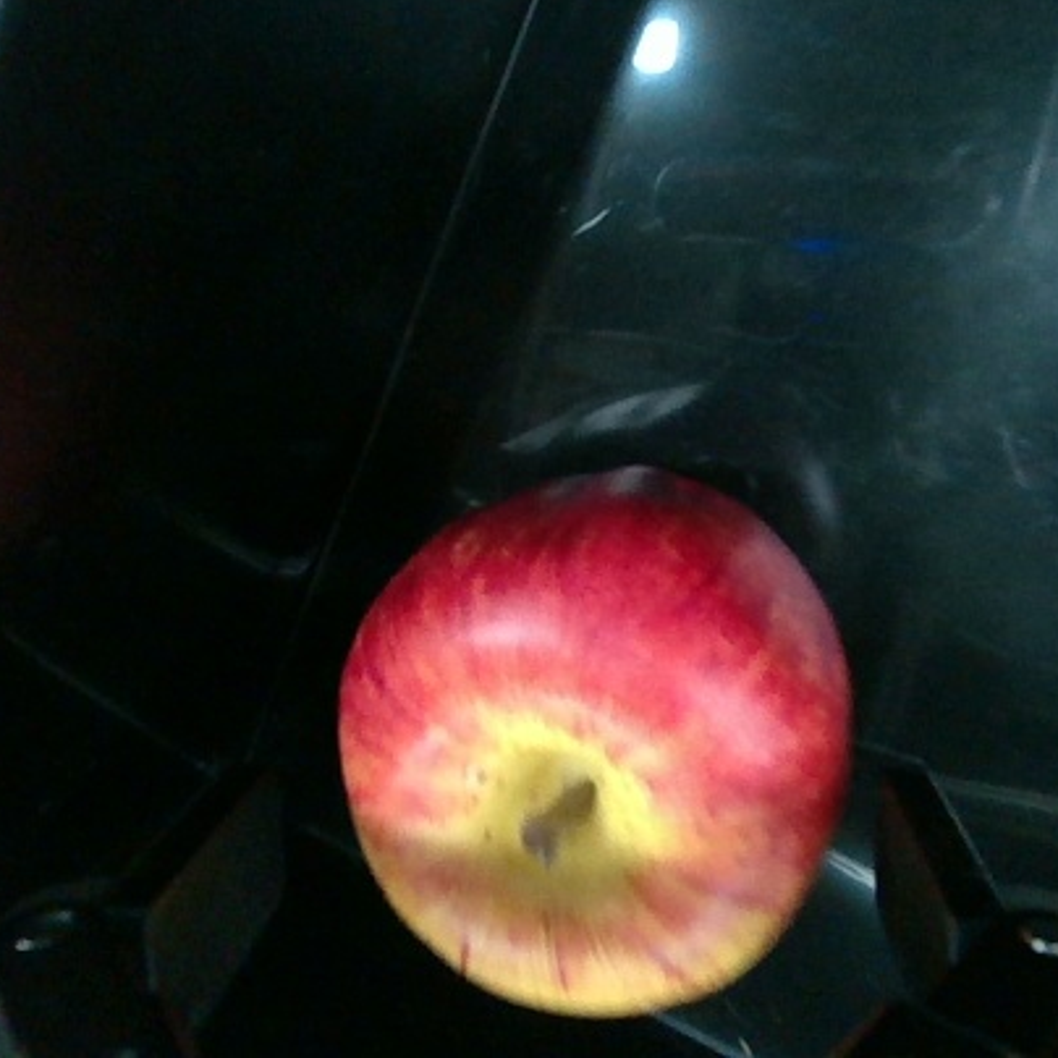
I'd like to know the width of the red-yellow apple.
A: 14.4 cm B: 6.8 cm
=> B
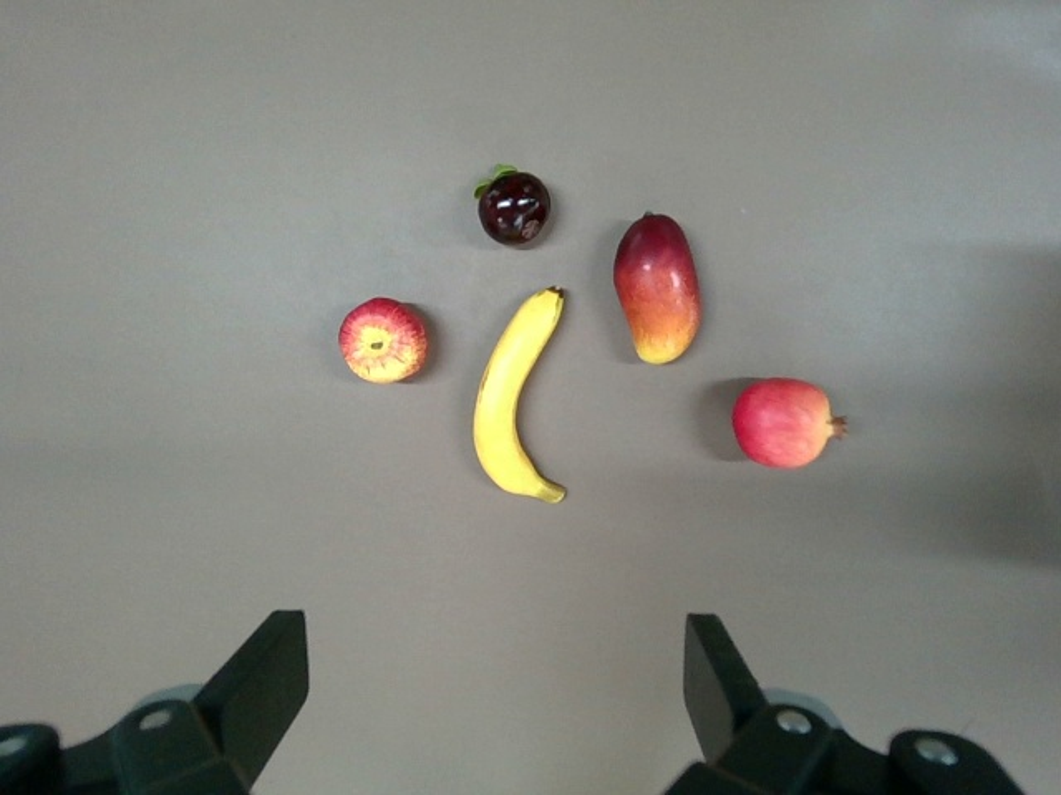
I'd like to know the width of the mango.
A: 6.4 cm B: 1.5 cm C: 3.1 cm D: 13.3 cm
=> A
